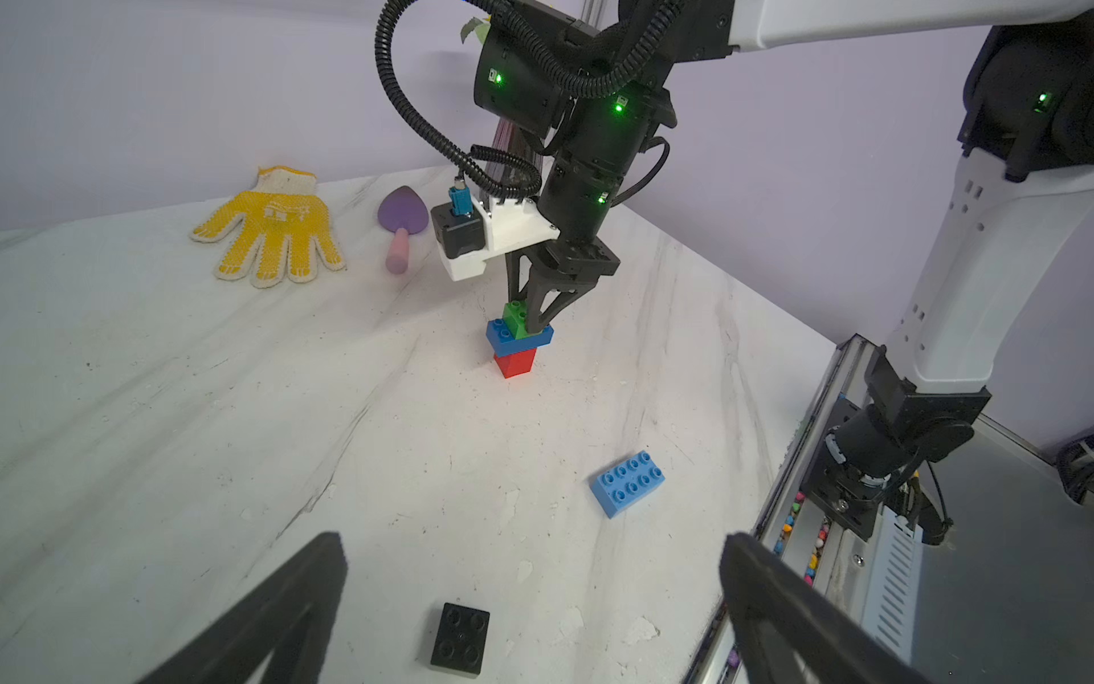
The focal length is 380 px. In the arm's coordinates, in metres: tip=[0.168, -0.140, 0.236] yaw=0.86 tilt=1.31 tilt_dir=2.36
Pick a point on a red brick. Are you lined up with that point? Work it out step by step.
Red brick: at (514, 362)
Going straight down, the gripper lands: below the image
Gap right in the image ≈ 0.019 m
Gap up in the image ≈ 0.251 m
Image right, in the arm's axes = (cos(yaw), sin(yaw)) = (cos(0.86), sin(0.86)) = (0.652, 0.758)
Image up, in the arm's axes = (-sin(yaw), cos(yaw)) = (-0.758, 0.652)
Move = gap right × image right + gap up × image up = 0.019 × (0.652, 0.758) + 0.251 × (-0.758, 0.652) = (-0.178, 0.178) m
Target = tip + move = (0.168, -0.140) + (-0.178, 0.178) = (-0.010, 0.038) m
Length of the move = √((-0.178)² + 0.178²) = 0.252 m
Lined up (within 0.02 m)? 0.252 ≥ 0.02, so no
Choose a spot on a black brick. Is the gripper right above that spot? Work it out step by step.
Black brick: at (460, 636)
Going straight down, the gripper lands: below the image
Gap right in the image ≈ -0.005 m
Gap up in the image ≈ 0.025 m
Image right, in the arm's axes = (cos(yaw), sin(yaw)) = (cos(0.86), sin(0.86)) = (0.652, 0.758)
Image up, in the arm's axes = (-sin(yaw), cos(yaw)) = (-0.758, 0.652)
Move = gap right × image right + gap up × image up = -0.005 × (0.652, 0.758) + 0.025 × (-0.758, 0.652) = (-0.022, 0.013) m
Target = tip + move = (0.168, -0.140) + (-0.022, 0.013) = (0.146, -0.127) m
Length of the move = √((-0.022)² + 0.013²) = 0.026 m
Lined up (within 0.02 m)? 0.026 ≥ 0.02, so no
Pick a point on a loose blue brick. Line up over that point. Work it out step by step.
Loose blue brick: at (628, 483)
Going straight down, the gripper lands: below the image
Gap right in the image ≈ 0.132 m
Gap up in the image ≈ 0.138 m
Image right, in the arm's axes = (cos(yaw), sin(yaw)) = (cos(0.86), sin(0.86)) = (0.652, 0.758)
Image up, in the arm's axes = (-sin(yaw), cos(yaw)) = (-0.758, 0.652)
Move = gap right × image right + gap up × image up = 0.132 × (0.652, 0.758) + 0.138 × (-0.758, 0.652) = (-0.019, 0.190) m
Target = tip + move = (0.168, -0.140) + (-0.019, 0.190) = (0.149, 0.050) m
Length of the move = √((-0.019)² + 0.190²) = 0.191 m
Lined up before the move (within 0.02 m)? 0.191 ≥ 0.02, so no
